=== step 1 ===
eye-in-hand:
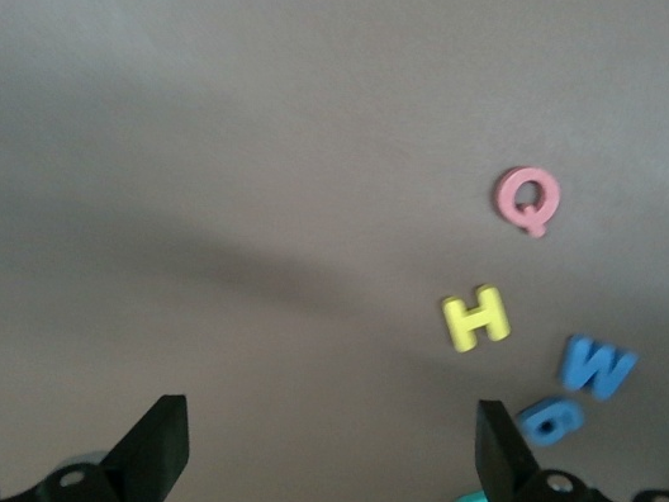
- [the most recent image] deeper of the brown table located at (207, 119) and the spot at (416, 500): The spot at (416, 500).
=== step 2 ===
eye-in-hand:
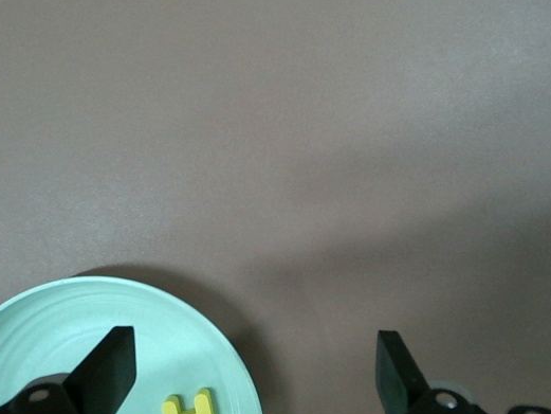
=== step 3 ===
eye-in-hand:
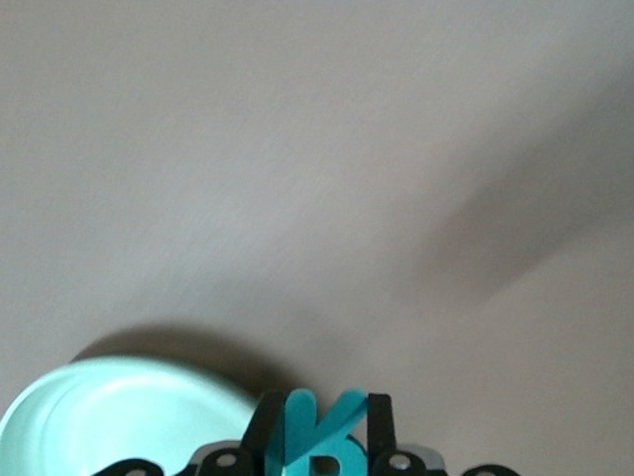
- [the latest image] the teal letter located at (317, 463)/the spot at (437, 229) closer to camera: The teal letter located at (317, 463).
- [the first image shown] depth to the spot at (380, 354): 11.5in.
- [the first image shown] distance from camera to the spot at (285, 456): 12.1in.
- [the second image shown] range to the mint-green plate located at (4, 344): 10.3in.
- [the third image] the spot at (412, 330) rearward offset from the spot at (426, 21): 1.5in.
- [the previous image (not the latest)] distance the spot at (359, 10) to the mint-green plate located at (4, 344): 12.3in.
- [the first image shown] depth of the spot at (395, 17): 9.7in.
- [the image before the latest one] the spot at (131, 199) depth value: 10.5in.
